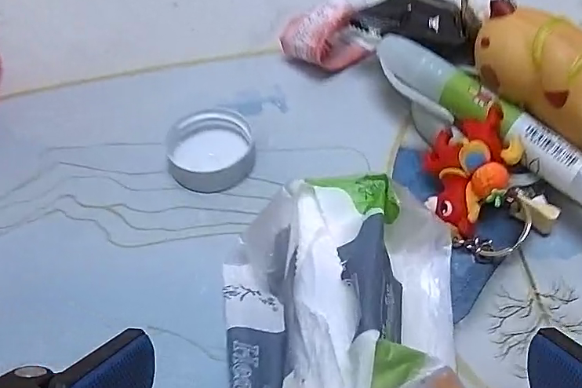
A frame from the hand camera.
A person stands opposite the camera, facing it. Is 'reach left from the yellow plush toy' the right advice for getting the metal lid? No.
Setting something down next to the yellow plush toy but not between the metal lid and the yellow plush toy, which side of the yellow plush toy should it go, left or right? Right.
